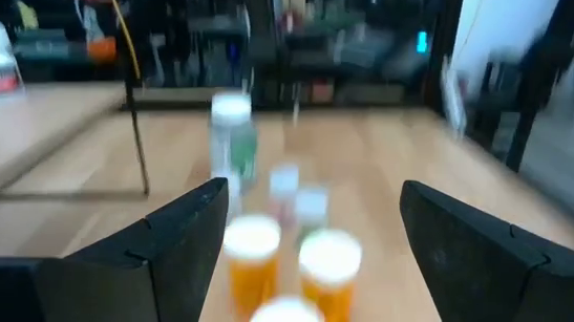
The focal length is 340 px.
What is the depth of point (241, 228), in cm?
26.5
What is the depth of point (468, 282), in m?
0.072
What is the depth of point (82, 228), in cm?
36.5
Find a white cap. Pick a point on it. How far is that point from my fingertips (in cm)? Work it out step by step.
Where the fingertips would meet: pixel (316, 196), depth ≈ 11.0 cm
White cap: pixel (330, 255), depth ≈ 24.3 cm
Forward = object depth − fingertip depth = 24.3 − 11.0 = 13.3 cm
Right of the fingertips ≈ 2.2 cm
Down from the fingertips ≈ 6.5 cm
Total distance = √(forward² + right² + down²) = √(13.3² + 2.2² + 6.5²) = 15.0 cm
